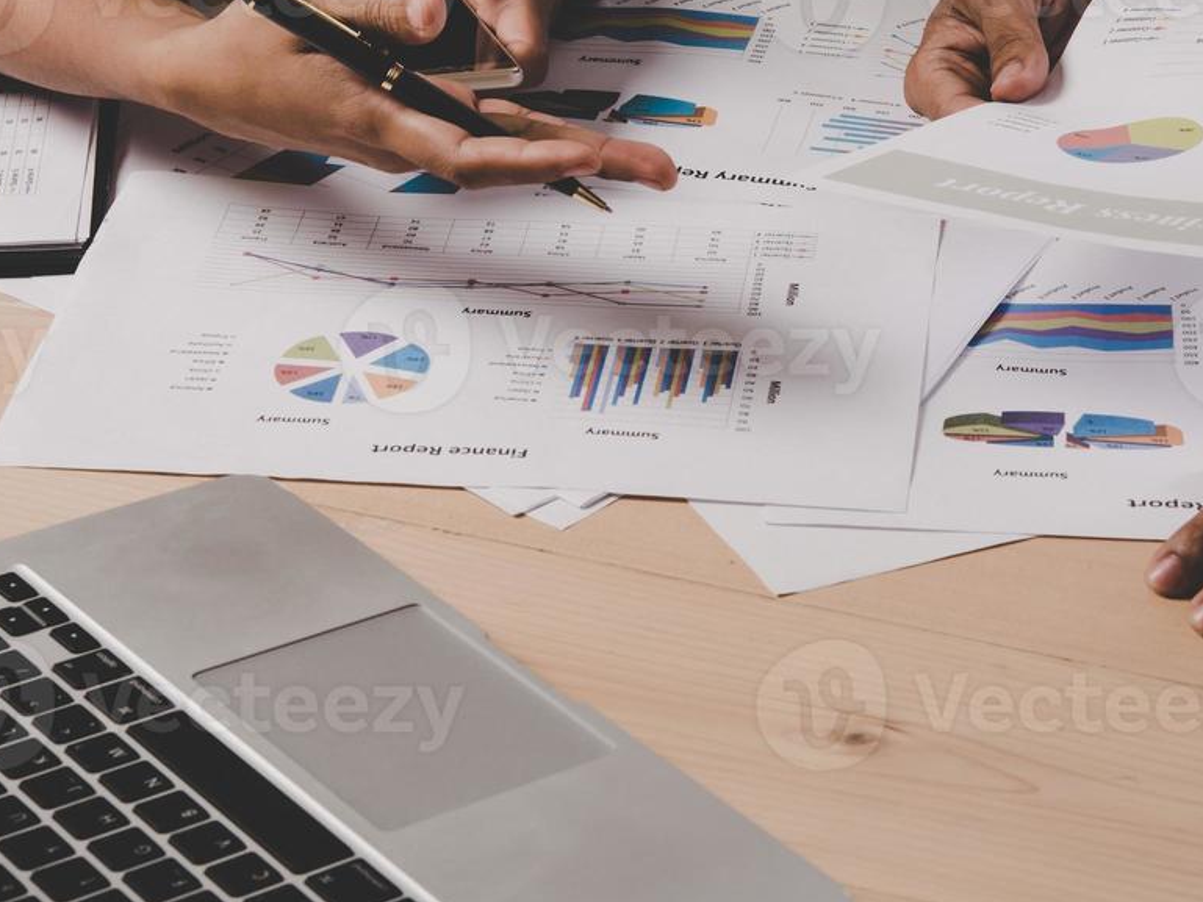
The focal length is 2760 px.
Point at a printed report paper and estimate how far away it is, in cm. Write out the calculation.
Pixel: (490, 341)
Edges: (49, 341), (917, 349)
Span in pixels = √((917 - 49)² + (349 - 341)²) = 868 px
Actual span ≈ 29.8 cm
Distance from the camera = focal length × actual span / span in pixels = 2760 × 29.8 / 868 = 94.8 cm
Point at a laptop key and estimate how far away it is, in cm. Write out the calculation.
Pixel: (243, 794)
Edges: (141, 723), (337, 863)
Span in pixels = √((337 - 141)² + (863 - 723)²) = 241 px
Actual span ≈ 6.5 cm
Distance from the camera = focal length × actual span / span in pixels = 2760 × 6.5 / 241 = 74.4 cm
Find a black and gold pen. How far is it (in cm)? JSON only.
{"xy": [380, 68], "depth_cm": 99.5}
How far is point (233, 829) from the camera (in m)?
0.738
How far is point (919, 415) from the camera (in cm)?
93.1
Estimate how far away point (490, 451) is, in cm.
90.1
